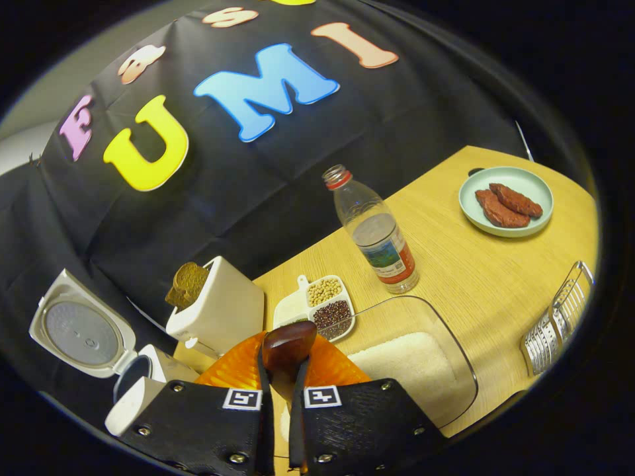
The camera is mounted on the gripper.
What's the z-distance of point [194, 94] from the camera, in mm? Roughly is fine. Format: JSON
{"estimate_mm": 395}
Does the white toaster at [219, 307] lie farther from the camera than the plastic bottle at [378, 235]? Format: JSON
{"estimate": true}
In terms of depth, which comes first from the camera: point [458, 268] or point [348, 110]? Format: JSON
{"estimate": "point [458, 268]"}
